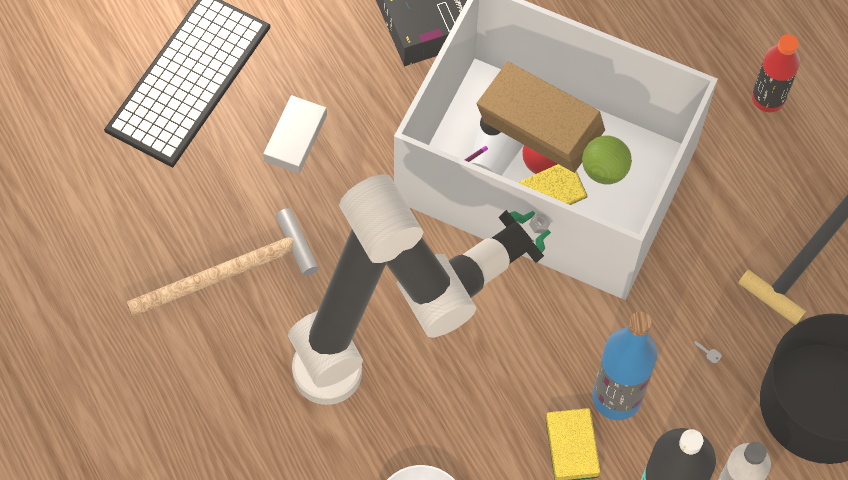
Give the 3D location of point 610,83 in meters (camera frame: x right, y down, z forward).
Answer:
(0.295, -0.248, 3.026)

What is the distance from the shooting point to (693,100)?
2.959m

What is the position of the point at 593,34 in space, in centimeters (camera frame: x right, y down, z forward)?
(25.9, -31.4, 292.3)

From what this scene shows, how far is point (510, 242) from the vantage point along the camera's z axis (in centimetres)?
275.9

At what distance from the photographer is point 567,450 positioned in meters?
2.842

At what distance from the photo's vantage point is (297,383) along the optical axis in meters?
2.877

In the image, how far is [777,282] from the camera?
2.967 meters

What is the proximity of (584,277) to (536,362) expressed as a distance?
15.6 cm

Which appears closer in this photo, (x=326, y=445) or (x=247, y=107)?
(x=326, y=445)

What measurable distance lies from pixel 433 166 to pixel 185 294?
43.8 centimetres

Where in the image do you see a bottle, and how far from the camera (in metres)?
[747,463], 2.714 metres

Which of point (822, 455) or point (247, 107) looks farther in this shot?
point (247, 107)

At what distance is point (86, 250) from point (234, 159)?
0.910 ft

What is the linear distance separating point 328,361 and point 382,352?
0.177 m

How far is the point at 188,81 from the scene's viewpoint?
311.1 centimetres

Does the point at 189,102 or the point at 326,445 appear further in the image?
the point at 189,102

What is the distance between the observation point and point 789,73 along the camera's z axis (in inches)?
118.40

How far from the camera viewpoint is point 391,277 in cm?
298.6
